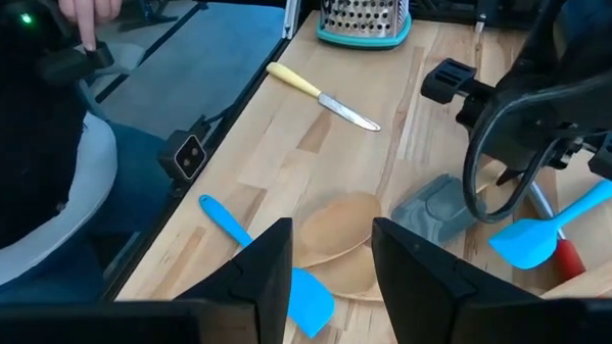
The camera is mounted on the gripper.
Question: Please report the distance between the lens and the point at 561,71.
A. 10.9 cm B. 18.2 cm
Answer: B

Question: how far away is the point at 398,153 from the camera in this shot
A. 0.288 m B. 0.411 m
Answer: B

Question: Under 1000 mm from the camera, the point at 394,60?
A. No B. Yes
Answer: B

